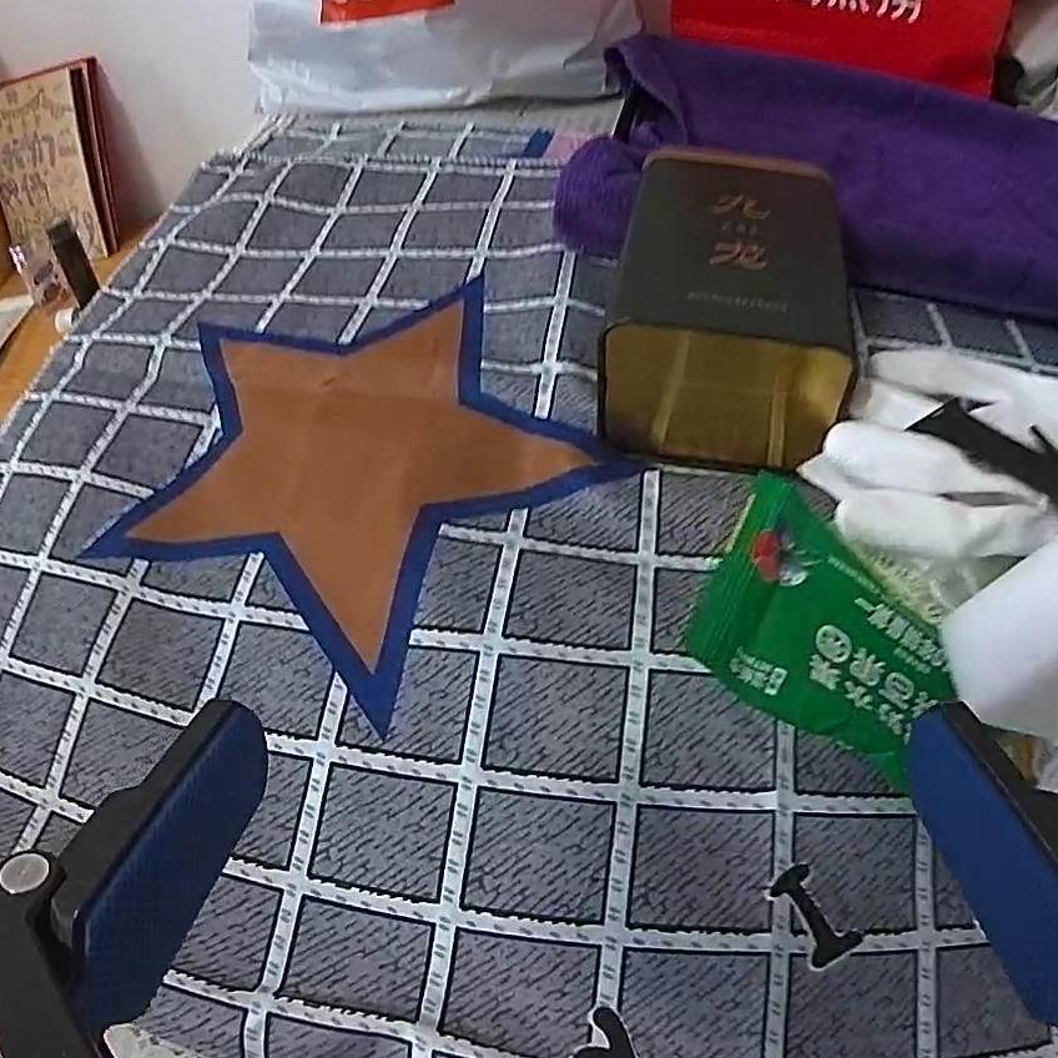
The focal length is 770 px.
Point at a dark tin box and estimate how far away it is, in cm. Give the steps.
Pixel: (726, 310)
Endpoints: (609, 296), (854, 329)
Span in pixels = sqrt((854 - 609)^2 + (329 - 296)^2) = 247 px
Physical span ≈ 7.6 cm
Depth = focal length * physical span / span in pixels = 770 * 7.6 / 247 = 23.7 cm
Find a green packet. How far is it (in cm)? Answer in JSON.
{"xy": [802, 620], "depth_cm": 18.2}
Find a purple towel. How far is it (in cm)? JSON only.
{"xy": [915, 181], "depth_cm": 39.4}
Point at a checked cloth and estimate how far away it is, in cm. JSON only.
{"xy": [477, 819], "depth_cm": 18.9}
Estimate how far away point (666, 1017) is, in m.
0.157
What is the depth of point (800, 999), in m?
0.158
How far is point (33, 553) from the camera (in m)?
0.228
